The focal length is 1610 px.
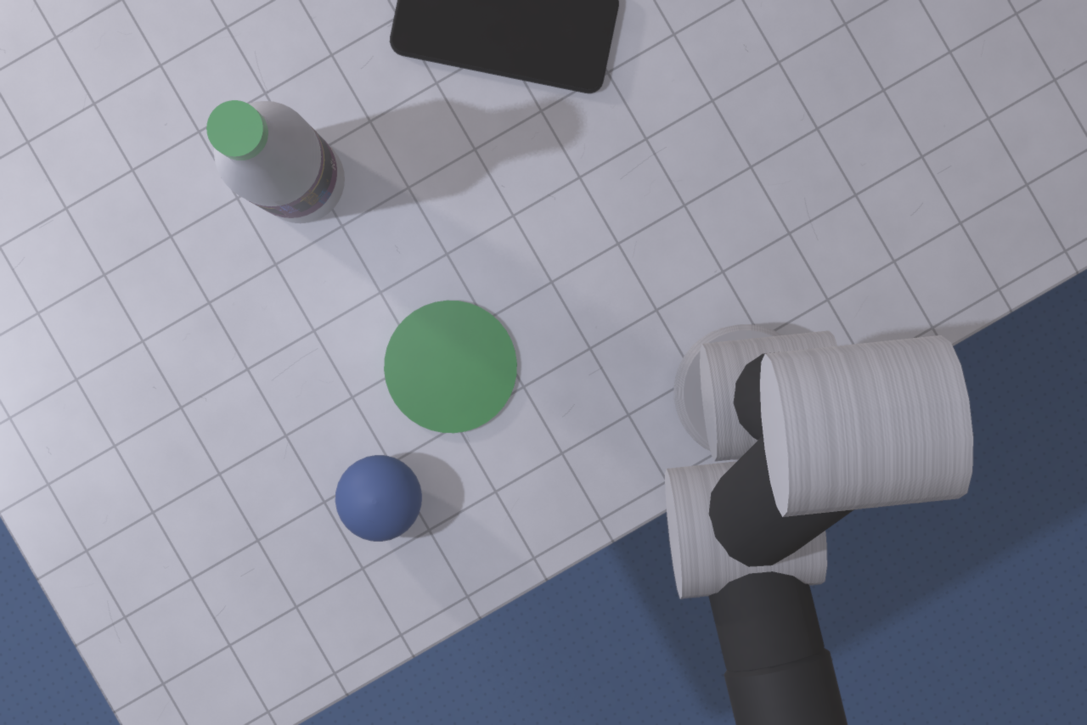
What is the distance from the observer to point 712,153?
1.087 meters

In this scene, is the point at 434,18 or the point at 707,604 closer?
the point at 434,18

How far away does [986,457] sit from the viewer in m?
1.919

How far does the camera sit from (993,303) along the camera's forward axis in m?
1.087

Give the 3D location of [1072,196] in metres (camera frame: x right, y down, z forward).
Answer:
(0.357, -0.112, 1.087)

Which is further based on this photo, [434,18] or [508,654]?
[508,654]

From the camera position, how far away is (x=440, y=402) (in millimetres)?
1083

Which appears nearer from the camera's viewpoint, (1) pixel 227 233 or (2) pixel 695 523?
(2) pixel 695 523

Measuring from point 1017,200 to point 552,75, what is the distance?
325 millimetres

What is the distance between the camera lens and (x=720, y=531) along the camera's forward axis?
2.626 ft

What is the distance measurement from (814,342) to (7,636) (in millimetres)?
1322

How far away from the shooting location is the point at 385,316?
1087 mm

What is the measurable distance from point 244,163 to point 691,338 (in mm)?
345

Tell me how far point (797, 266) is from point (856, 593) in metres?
0.921

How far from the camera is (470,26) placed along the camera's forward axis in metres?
1.079

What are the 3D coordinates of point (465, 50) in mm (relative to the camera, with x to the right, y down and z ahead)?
(-52, -209, 1079)

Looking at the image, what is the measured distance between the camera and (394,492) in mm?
1033

